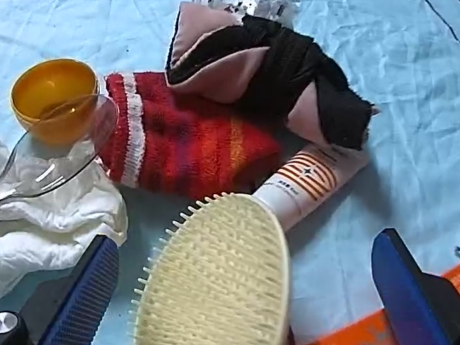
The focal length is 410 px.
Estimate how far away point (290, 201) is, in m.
0.155
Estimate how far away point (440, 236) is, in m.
0.165
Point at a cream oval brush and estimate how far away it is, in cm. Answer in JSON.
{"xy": [213, 315], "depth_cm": 10.5}
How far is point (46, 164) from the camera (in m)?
0.144
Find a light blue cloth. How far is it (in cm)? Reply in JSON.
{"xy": [441, 108], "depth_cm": 22.3}
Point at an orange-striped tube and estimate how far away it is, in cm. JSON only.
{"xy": [307, 181], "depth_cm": 16.4}
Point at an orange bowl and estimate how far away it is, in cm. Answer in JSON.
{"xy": [53, 99], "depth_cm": 17.5}
